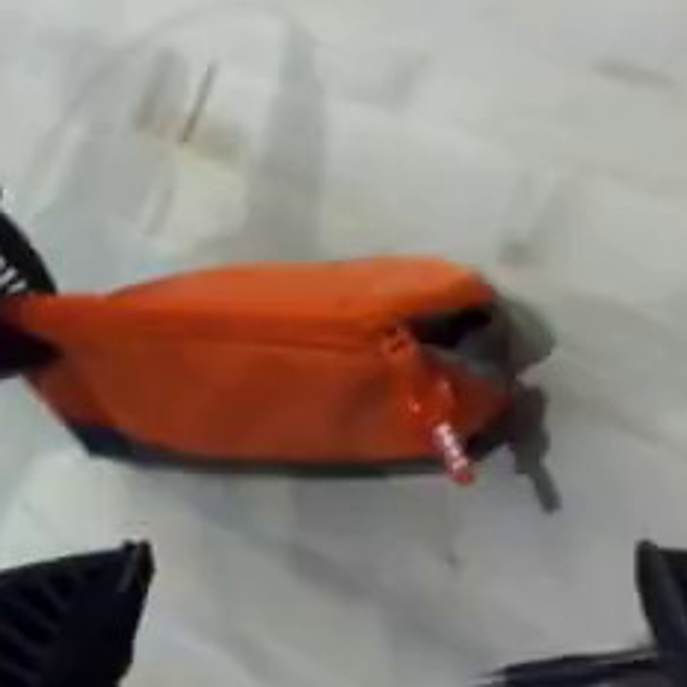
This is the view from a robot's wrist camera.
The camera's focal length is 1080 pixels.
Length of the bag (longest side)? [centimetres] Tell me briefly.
Measured along its longest side, the bag is about 18 centimetres.
